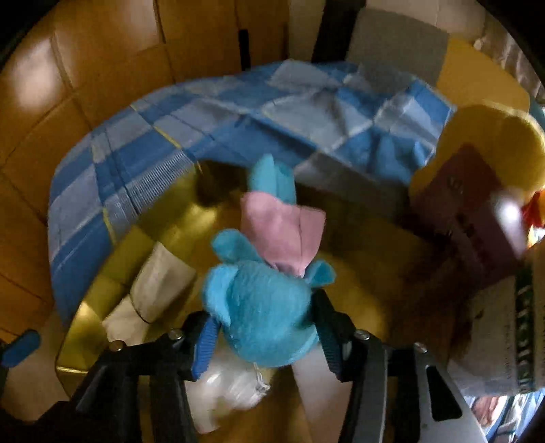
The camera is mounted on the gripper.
Q: How much farther from the camera is the spot at pixel (296, 128) than the spot at pixel (333, 384)?
[a] 19.4 inches
[b] 4.3 inches
[c] 11.8 inches
[d] 7.1 inches
A: [d]
Q: Report the depth value at the spot at pixel (391, 189).
[a] 9.0 inches
[b] 18.4 inches
A: [a]
Q: Work out how far the spot at pixel (276, 241) is from the camera's viewpoint.
[a] 8.0 inches
[b] 5.0 inches
A: [b]
